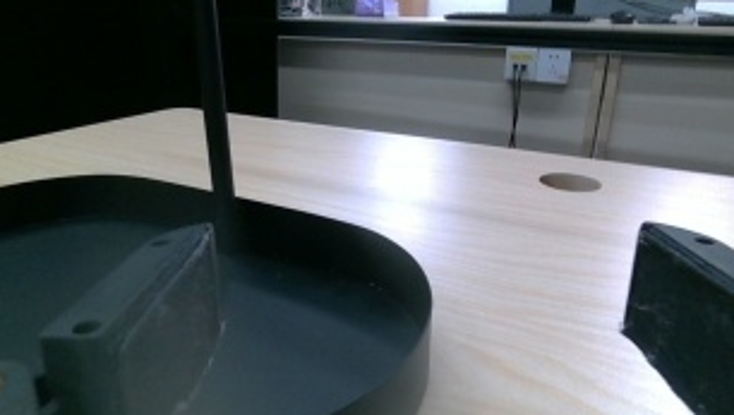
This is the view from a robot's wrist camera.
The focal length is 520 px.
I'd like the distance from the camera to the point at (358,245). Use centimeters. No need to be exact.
Roughly 26 cm

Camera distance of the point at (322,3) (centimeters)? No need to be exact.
Roughly 196 cm

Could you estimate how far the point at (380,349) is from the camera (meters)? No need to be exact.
Roughly 0.22 m

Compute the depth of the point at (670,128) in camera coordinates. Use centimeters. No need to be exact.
Roughly 125 cm

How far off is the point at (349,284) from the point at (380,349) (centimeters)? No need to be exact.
Roughly 5 cm

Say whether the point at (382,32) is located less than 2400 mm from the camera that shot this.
Yes

